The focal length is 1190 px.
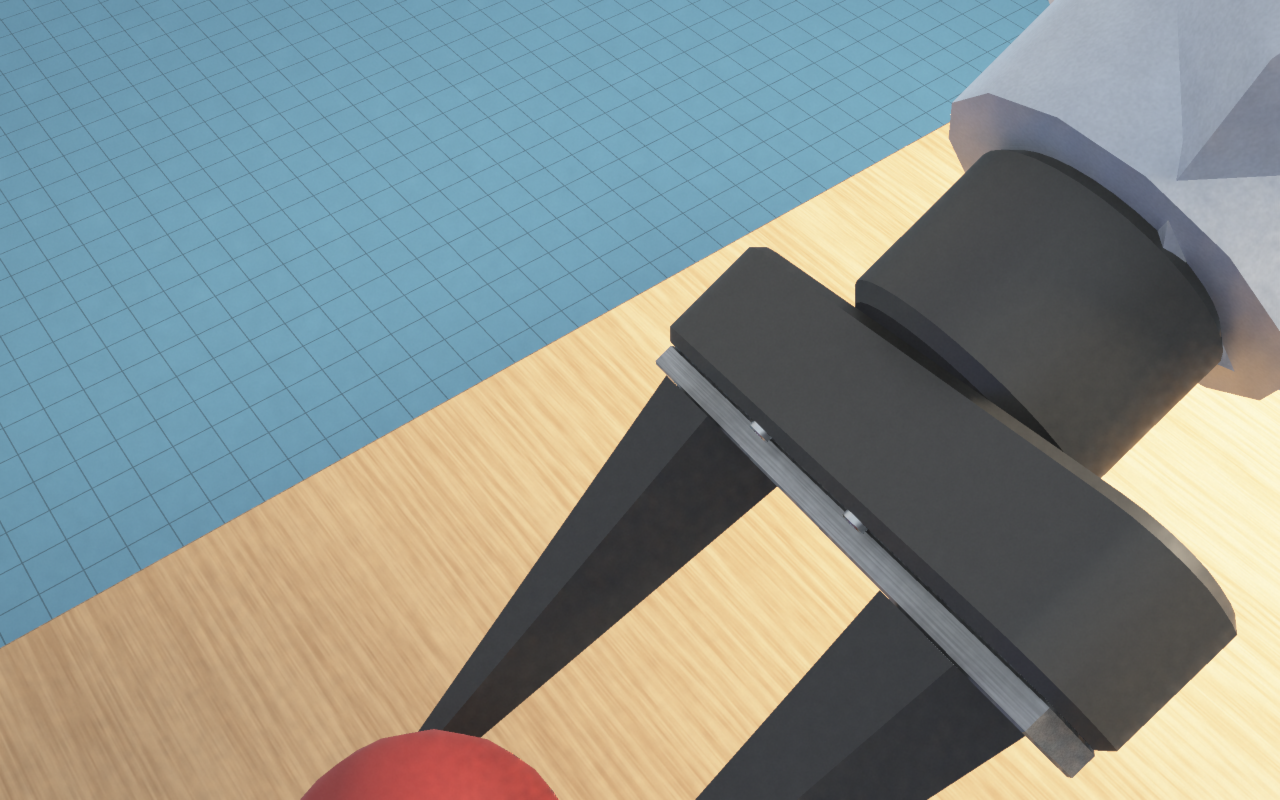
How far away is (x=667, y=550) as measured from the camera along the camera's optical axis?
0.858 feet

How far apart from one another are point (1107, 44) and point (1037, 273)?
4.0cm

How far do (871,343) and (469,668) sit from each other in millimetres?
113

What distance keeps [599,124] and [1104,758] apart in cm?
127.1

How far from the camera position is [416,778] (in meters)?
0.219

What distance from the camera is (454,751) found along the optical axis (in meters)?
0.228

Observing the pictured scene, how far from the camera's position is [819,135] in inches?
60.43

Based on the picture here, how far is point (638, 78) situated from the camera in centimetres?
160.6

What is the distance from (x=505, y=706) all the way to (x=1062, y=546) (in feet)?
0.438

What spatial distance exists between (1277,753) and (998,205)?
26.5 cm

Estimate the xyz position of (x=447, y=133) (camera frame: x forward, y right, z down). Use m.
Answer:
(1.525, -0.247, -0.341)

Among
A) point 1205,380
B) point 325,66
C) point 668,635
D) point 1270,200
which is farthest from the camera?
point 325,66

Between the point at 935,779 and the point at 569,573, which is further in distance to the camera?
the point at 569,573

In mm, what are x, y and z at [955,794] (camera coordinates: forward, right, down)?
(371, 98, 123)

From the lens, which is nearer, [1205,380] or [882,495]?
[882,495]

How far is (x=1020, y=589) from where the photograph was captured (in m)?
0.178

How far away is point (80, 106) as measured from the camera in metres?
1.548

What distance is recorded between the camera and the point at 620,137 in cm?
152.6

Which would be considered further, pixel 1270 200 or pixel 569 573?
pixel 569 573

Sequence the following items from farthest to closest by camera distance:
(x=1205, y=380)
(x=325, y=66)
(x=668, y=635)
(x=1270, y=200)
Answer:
(x=325, y=66)
(x=668, y=635)
(x=1205, y=380)
(x=1270, y=200)

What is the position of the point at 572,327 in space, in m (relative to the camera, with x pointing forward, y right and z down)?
(1.316, -0.075, -0.080)

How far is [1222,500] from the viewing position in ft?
1.452

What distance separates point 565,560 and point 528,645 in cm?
2.0
